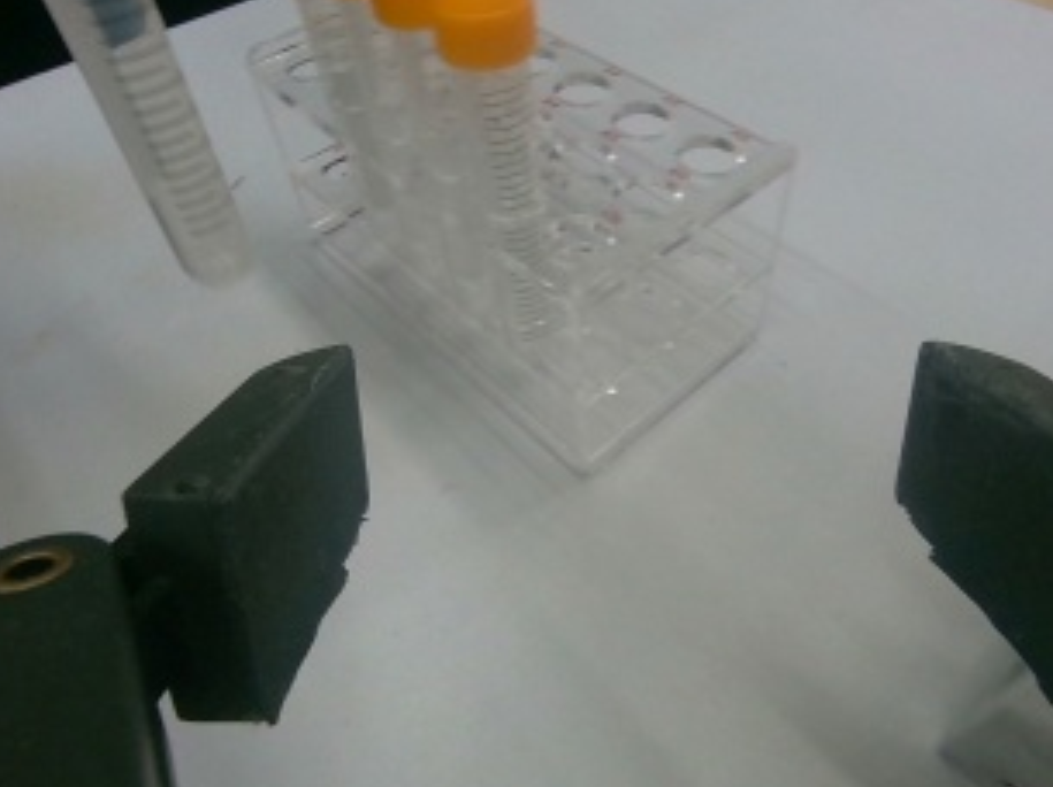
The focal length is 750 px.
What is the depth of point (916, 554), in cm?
20.2
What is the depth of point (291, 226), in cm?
29.6
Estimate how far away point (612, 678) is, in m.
0.185
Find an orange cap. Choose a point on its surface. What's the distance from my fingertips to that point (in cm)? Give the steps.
Where the fingertips would meet: pixel (638, 440), depth ~ 11.2 cm
Orange cap: pixel (491, 32), depth ~ 14.5 cm
Ahead = object depth - fingertip depth = 14.5 - 11.2 = 3.3 cm
Right of the fingertips ~ -2.6 cm
Down from the fingertips ~ -7.7 cm
Straight-line distance = sqrt(ahead**2 + right**2 + down**2) = sqrt(3.3**2 + (-2.6)**2 + (-7.7)**2) = 8.8 cm
